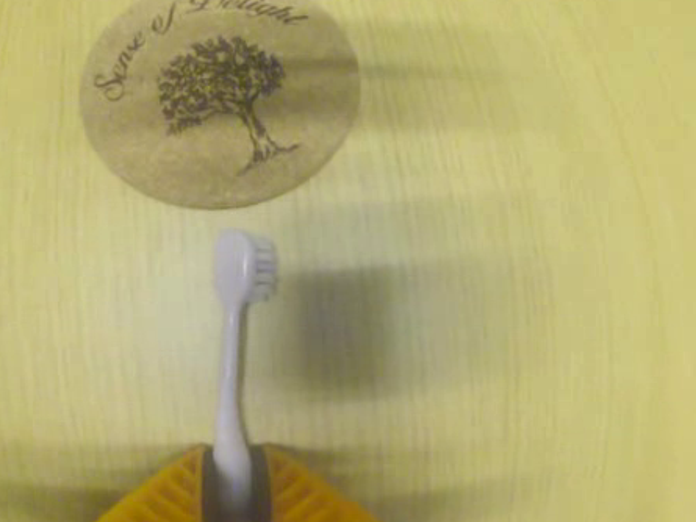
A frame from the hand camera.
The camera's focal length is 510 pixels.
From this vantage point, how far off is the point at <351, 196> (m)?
0.160 meters
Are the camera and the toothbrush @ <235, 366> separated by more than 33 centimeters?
no
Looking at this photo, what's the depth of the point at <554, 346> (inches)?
6.6 inches
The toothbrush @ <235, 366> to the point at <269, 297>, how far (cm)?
2.6 centimeters
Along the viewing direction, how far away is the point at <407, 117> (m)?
0.166 meters
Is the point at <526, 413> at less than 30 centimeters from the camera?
yes
